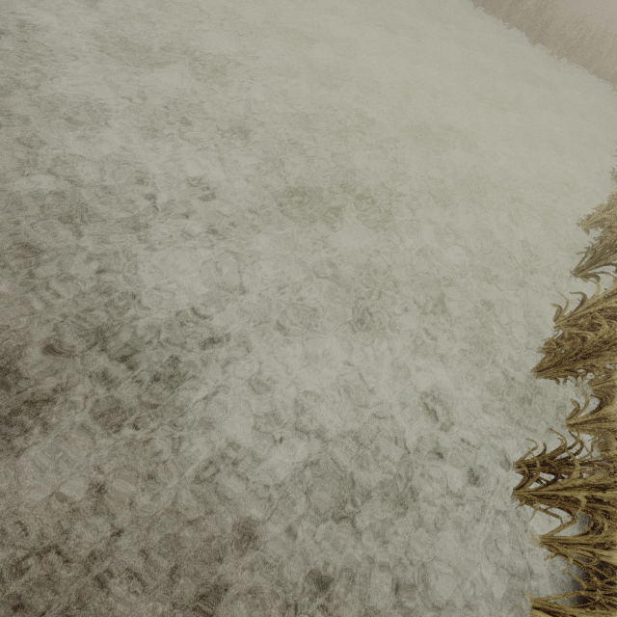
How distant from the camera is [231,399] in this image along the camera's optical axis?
149 inches

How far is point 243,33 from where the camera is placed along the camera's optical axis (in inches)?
346

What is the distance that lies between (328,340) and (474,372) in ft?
8.45

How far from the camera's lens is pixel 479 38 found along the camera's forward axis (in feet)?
53.6

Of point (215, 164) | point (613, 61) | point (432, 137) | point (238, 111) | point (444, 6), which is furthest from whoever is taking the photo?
point (613, 61)

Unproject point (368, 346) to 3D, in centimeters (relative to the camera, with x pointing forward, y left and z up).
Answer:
(476, -93, -59)

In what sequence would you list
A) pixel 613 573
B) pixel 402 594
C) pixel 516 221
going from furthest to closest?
pixel 516 221, pixel 613 573, pixel 402 594

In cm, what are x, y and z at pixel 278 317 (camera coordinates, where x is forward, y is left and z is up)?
(455, 45, -14)

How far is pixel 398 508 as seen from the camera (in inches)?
146

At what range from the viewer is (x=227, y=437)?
3.56 m

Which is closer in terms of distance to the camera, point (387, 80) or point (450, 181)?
point (450, 181)

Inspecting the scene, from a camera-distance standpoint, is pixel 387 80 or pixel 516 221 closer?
pixel 516 221

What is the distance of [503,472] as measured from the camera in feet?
14.2

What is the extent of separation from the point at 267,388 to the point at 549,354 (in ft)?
15.9

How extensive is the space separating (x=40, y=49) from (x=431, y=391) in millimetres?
9352

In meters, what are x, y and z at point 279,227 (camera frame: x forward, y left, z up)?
(5.46, 0.52, 1.44)

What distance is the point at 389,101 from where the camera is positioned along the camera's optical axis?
9.51m

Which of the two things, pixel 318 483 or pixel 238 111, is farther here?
pixel 238 111

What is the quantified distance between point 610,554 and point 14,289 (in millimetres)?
7087

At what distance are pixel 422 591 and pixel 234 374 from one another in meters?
3.18

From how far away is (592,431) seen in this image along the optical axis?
4512 millimetres

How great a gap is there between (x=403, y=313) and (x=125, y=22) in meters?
9.16

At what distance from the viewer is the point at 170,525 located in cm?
302
